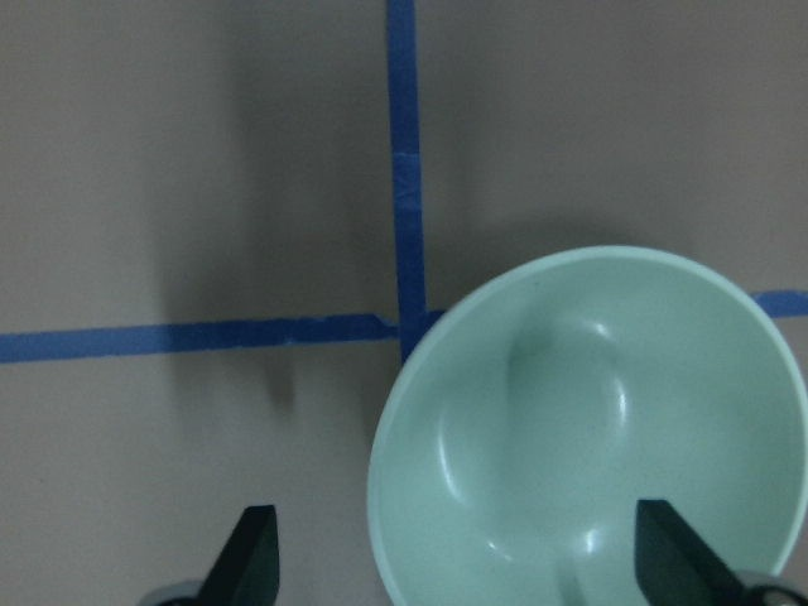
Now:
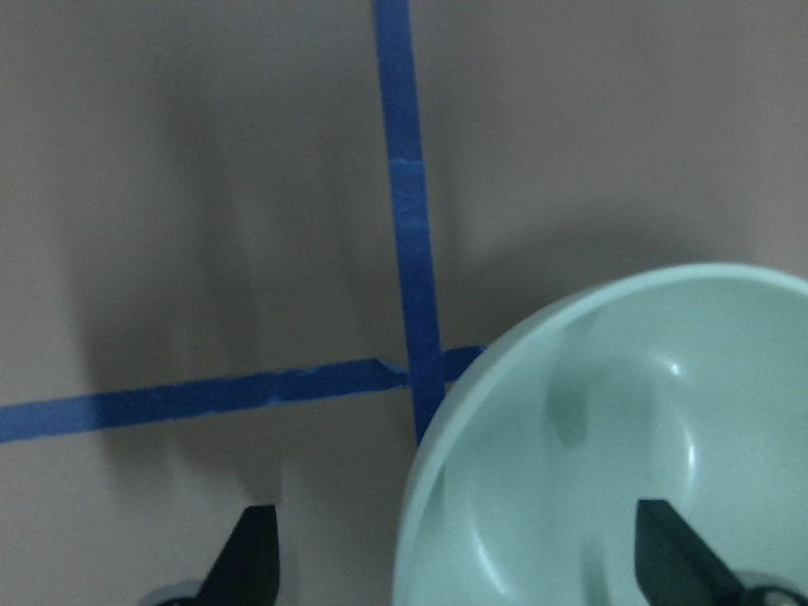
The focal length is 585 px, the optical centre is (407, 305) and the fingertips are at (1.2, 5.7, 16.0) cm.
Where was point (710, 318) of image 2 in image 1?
[637, 296]
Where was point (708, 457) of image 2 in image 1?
[640, 413]
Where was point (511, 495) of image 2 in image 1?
[476, 431]
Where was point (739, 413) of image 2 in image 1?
[666, 378]
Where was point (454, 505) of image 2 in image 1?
[427, 438]
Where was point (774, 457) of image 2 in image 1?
[695, 418]
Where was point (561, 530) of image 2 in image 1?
[515, 465]
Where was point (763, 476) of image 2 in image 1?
[685, 432]
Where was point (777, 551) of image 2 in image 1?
[697, 499]
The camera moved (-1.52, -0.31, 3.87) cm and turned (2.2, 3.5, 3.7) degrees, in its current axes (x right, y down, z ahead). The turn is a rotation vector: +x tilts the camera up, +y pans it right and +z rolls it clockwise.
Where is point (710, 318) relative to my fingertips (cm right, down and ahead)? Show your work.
Same point in image 1: (637, 296)
Lens distortion: small
Without the rotation = (637, 296) rotated by (-2.2, -3.5, -3.7) degrees = (596, 305)
Parallax in x = 596 - 710 = -114 px
Pixels from centre = 596 - 407 = 189 px
Depth = (focal length * move right - pixels from centre * move ahead) / parallax = (585 * (-1.52) - 189 * 3.87) / (-114) = (-889.2 - 731.43) / (-114) = -1620.63 / (-114) = 14.2 cm
Right of the camera = (x - centre x) * depth / focal length = (710 - 407) * 14.2 / 585 = 7.4 cm
Down from the camera = (y - centre y) * depth / focal length = (318 - 305) * 14.2 / 585 = 0.3 cm
From the fingertips = (right, down, depth) - fingertips = (7.4, 0.3, 14.2) - (1.2, 5.7, 16.0) = (6.2, -5.4, -1.8) cm
Between the fingers? no
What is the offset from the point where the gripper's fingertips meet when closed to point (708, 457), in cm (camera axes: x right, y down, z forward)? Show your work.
Same point in image 1: (640, 413)
Lens distortion: small
Without the rotation = (640, 413) rotated by (-2.2, -3.5, -3.7) degrees = (608, 420)
Parallax in x = 608 - 708 = -100 px
Pixels from centre = 608 - 407 = 201 px
Depth = (focal length * move right - pixels from centre * move ahead) / parallax = (585 * (-1.52) - 201 * 3.87) / (-100) = (-889.2 - 777.87) / (-100) = -1667.07 / (-100) = 16.7 cm
Right of the camera = (x - centre x) * depth / focal length = (708 - 407) * 16.7 / 585 = 8.6 cm
Down from the camera = (y - centre y) * depth / focal length = (457 - 305) * 16.7 / 585 = 4.3 cm
From the fingertips = (right, down, depth) - fingertips = (8.6, 4.3, 16.7) - (1.2, 5.7, 16.0) = (7.4, -1.4, 0.7) cm
Between the fingers? no
